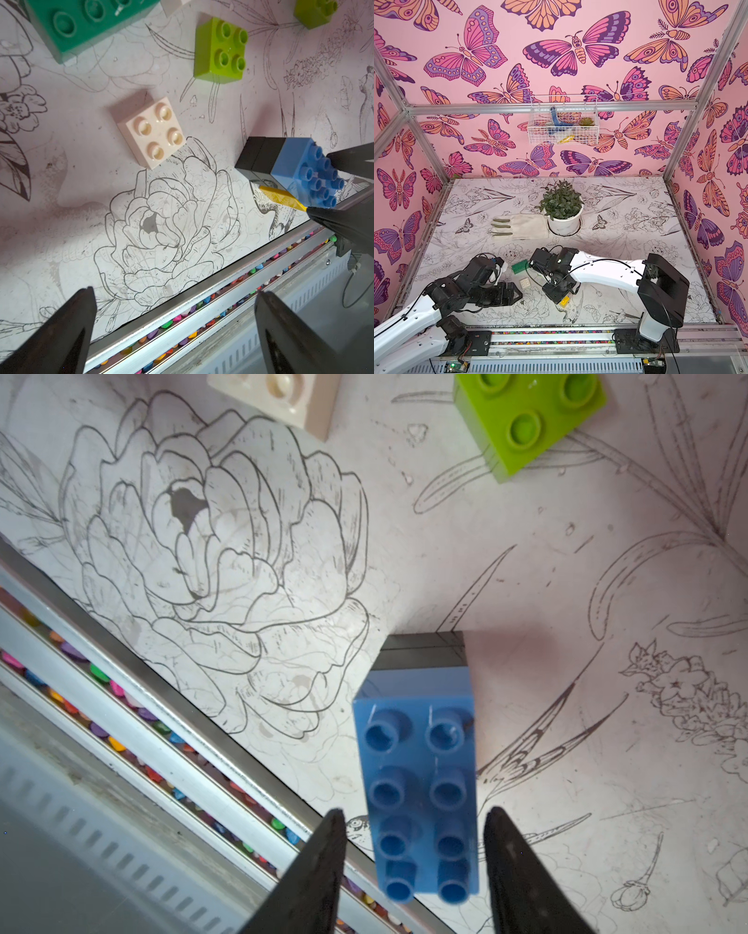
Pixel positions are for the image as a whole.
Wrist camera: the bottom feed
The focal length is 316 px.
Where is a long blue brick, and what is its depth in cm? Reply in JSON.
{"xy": [417, 761], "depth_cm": 8.1}
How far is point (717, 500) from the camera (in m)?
0.11
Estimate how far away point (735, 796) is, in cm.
14.8
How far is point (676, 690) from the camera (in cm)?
13.3
